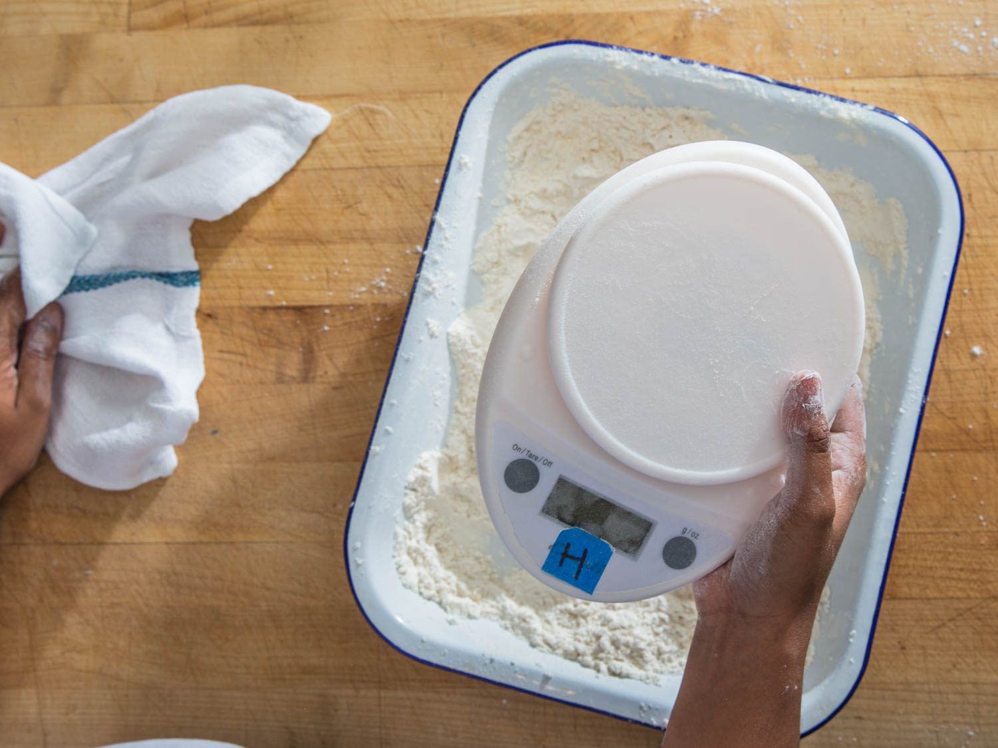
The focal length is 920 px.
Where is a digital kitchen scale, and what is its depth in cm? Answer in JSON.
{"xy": [663, 368], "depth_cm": 43.9}
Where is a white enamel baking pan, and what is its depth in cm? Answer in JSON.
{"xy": [454, 290], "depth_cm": 55.9}
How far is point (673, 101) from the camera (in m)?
0.551
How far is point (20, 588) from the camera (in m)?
0.599
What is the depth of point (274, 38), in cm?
60.7
